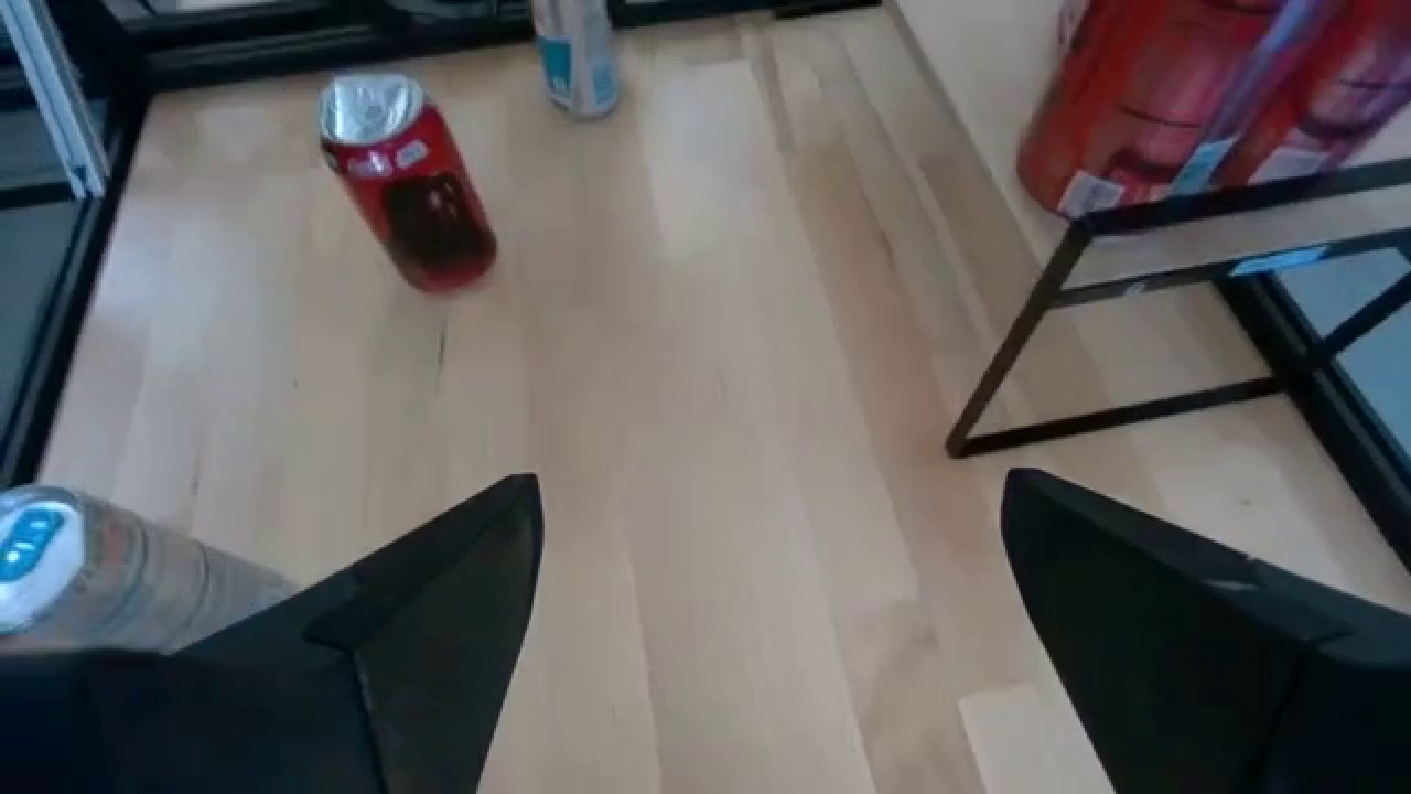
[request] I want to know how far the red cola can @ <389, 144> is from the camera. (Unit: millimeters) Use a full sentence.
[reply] The range from the camera to the red cola can @ <389, 144> is 361 mm.
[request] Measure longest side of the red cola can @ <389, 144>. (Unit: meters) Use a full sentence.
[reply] Along its longest axis, the red cola can @ <389, 144> measures 0.131 m.
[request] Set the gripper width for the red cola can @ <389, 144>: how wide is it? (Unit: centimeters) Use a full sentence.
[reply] The width across the red cola can @ <389, 144> works out to 6.1 cm.
